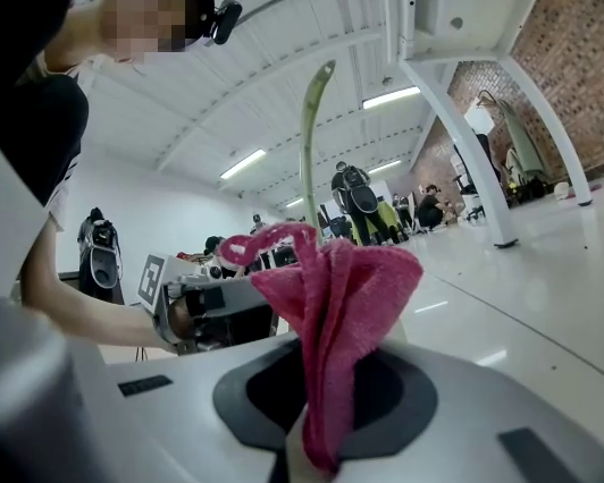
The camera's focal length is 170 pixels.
* **closest to lens, the cloth at (340, 295) or pixel (349, 232):** The cloth at (340, 295).
* **pixel (416, 101) z distance from camera:** 2.8 metres.
* **pixel (455, 109) depth estimate:** 0.3 metres.
* **range to pixel (332, 99):** 2.7 metres.
* **pixel (453, 287) depth (from camera):** 0.2 metres.
* **lens-to-pixel (368, 111) distance:** 3.0 metres.
* **the cloth at (340, 295) distance from pixel (332, 99):** 3.8 metres.
* **spatial distance pixel (416, 101) to pixel (455, 109):** 4.3 metres.
